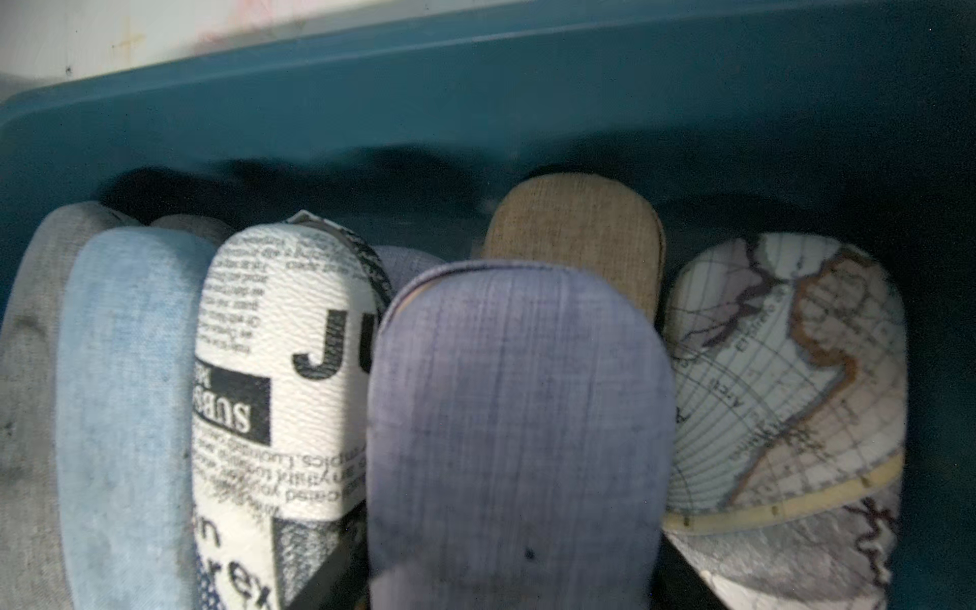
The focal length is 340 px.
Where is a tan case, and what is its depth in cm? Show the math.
Location: (576, 222)
Edges: (502, 200), (664, 264)
Size in the image = √((664 - 502)² + (264 - 200)²) = 174 px
Real size ≈ 5.9 cm
Depth = focal length · real size / size in the image = 340 · 5.9 / 174 = 11.5 cm
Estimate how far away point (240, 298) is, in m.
0.09
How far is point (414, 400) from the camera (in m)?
0.06
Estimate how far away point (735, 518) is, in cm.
9.6
